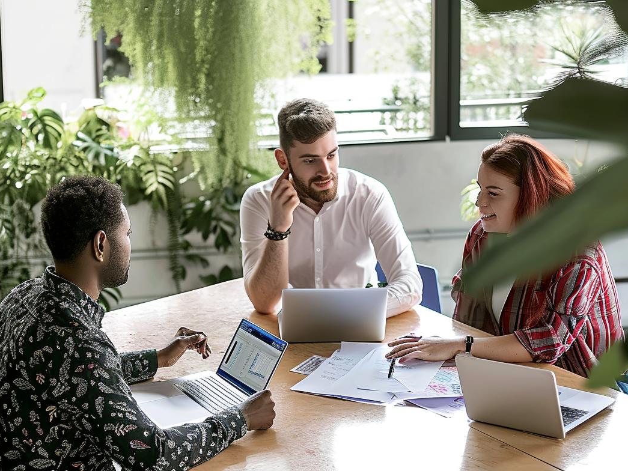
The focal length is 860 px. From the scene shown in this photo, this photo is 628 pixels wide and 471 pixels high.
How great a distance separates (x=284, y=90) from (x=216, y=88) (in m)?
0.41

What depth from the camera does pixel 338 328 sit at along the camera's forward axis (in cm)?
267

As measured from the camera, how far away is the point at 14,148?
4560mm

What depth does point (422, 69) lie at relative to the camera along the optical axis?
528 centimetres

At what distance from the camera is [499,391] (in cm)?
192

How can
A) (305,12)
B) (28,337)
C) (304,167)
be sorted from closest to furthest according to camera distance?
1. (28,337)
2. (304,167)
3. (305,12)

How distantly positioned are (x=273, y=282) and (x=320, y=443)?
1.08 m

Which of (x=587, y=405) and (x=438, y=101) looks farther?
(x=438, y=101)

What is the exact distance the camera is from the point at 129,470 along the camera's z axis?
178 centimetres

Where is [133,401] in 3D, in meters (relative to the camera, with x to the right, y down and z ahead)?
(-0.38, 0.35, 1.81)

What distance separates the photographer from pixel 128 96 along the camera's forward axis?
4.88 m

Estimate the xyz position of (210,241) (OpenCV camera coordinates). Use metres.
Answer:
(-0.59, 0.03, 4.95)

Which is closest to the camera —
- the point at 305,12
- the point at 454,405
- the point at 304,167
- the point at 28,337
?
the point at 28,337

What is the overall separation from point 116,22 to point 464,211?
87.4 inches

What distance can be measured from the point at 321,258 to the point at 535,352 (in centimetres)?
109

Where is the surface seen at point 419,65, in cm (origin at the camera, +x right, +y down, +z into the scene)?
(64, -104, 528)

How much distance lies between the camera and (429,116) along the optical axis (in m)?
5.33

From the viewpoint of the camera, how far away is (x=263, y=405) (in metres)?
1.99

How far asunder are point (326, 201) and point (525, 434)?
1530mm

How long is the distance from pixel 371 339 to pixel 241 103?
228cm

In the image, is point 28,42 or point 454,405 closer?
point 454,405

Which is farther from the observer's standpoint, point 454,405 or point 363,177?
point 363,177

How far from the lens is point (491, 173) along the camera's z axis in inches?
106
